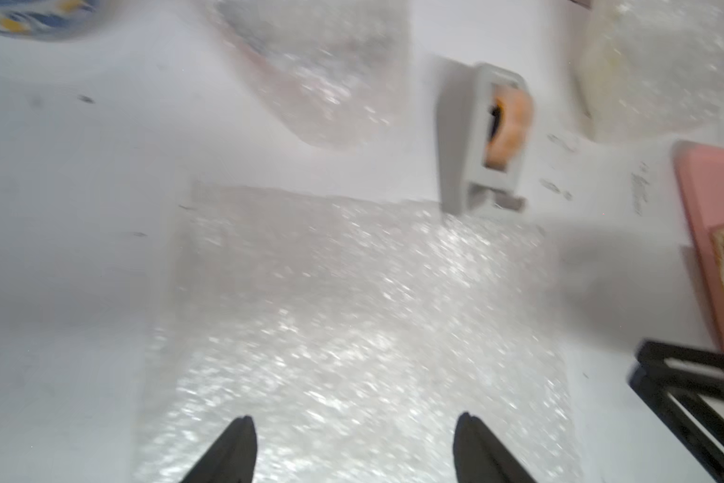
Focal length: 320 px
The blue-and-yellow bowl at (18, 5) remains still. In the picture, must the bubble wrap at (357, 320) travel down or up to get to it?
Up.
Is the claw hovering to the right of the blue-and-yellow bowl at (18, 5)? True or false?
True.
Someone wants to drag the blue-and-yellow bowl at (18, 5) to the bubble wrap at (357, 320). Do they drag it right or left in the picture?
Right.
